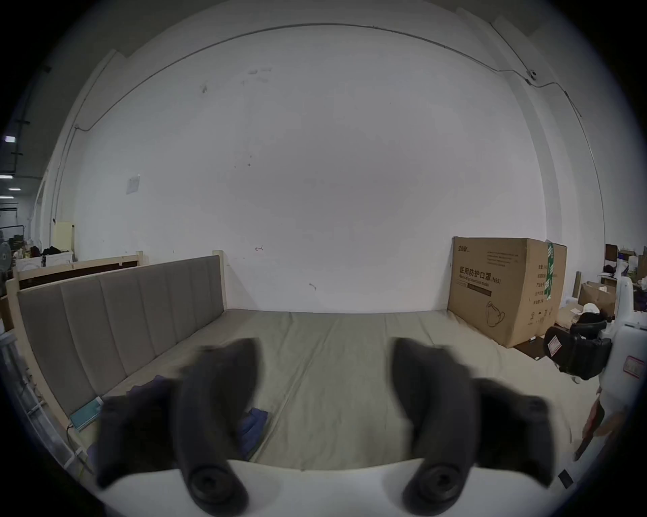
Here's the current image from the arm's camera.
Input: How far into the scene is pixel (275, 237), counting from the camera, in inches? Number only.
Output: 44.3
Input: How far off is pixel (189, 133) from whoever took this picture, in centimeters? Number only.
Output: 106.2
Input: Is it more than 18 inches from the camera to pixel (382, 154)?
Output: Yes.
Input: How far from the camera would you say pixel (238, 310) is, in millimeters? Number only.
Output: 1115
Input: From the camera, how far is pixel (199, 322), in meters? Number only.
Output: 0.829
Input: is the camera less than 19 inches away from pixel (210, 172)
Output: No.
